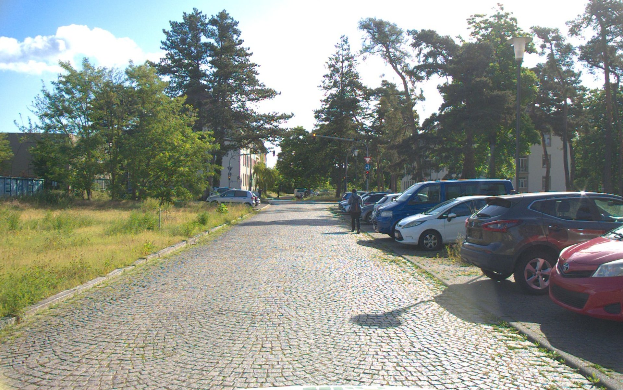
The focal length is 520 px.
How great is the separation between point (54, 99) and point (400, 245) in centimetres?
3022

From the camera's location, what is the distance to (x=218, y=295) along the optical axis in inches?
302

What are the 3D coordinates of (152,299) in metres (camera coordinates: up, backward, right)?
(-1.45, -7.42, -2.32)

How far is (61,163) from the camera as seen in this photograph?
1449 inches

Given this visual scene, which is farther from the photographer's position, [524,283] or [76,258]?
[76,258]

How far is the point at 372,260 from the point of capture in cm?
1227

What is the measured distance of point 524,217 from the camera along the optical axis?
27.6 ft

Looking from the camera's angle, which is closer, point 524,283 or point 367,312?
point 367,312

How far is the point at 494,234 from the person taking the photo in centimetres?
865

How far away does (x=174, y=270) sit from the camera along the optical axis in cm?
1037

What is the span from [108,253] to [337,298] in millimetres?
5982

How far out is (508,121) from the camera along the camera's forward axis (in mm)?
42928

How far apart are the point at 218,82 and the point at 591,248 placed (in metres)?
57.2

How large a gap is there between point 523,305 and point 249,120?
5284cm

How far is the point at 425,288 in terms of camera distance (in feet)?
29.6

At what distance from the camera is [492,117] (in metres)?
39.1

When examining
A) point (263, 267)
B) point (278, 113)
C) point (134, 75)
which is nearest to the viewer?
point (263, 267)

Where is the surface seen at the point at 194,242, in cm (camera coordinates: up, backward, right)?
(-152, -1657, -386)

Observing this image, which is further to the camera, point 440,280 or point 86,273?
point 440,280

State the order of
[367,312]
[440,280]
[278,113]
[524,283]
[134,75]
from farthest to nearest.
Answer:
1. [278,113]
2. [134,75]
3. [440,280]
4. [524,283]
5. [367,312]

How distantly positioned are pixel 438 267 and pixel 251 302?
5537 millimetres

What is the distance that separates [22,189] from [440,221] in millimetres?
30057

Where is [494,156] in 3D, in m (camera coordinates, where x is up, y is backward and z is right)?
(3.39, -53.13, 18.08)
